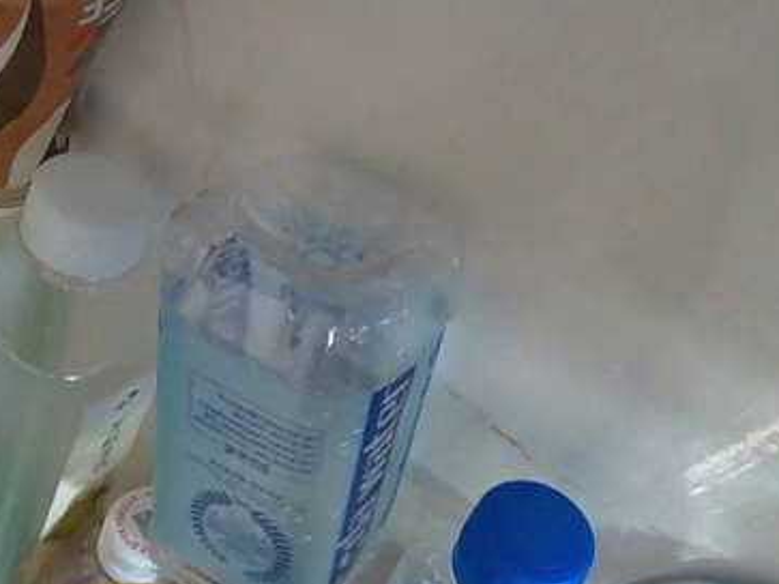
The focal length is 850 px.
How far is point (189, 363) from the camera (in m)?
0.182
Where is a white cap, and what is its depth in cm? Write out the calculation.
Location: (86, 217)
Edges: (71, 276), (104, 158)
Span in pixels = √((104 − 71)² + (276 − 158)²) = 123 px
Real span ≈ 3.2 cm
Depth = focal length × real span / span in pixels = 850 × 3.2 / 123 = 22.1 cm
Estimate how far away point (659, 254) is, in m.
0.181
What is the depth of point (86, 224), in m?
0.209
